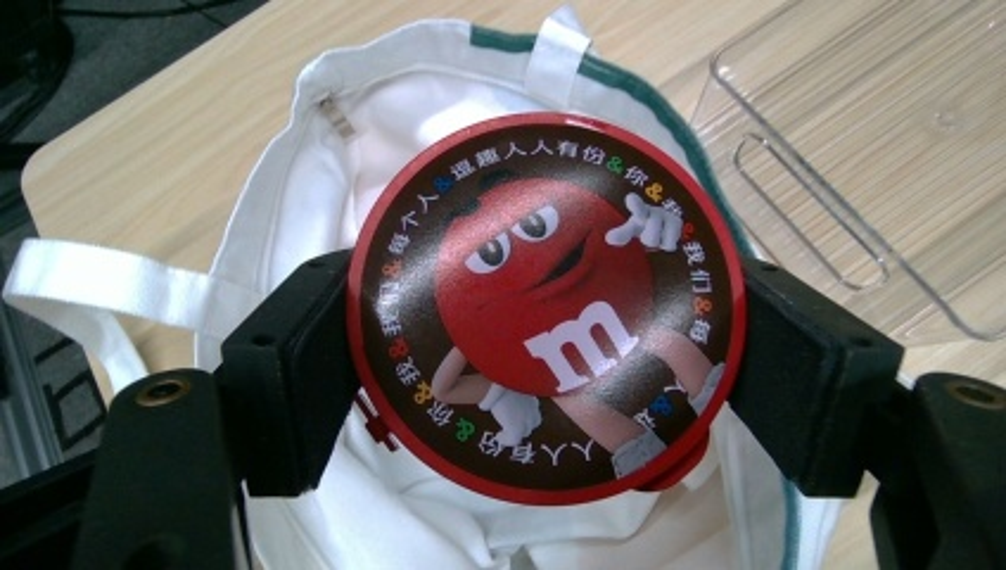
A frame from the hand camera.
In the robot's view, is the round red candy tin @ (546, 286) wider than 100 millimetres? Yes or no? -> No
relative to the camera, is the bag @ (449, 74) farther or closer than the round red candy tin @ (546, 286)? -> Farther
To drag the round red candy tin @ (546, 286) across to the bag @ (449, 74), does it go up or down in the image? -> Up
